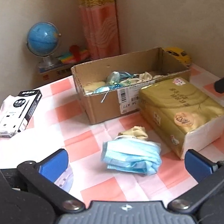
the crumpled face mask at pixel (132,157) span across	5.0 centimetres
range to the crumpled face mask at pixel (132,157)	23.5 centimetres
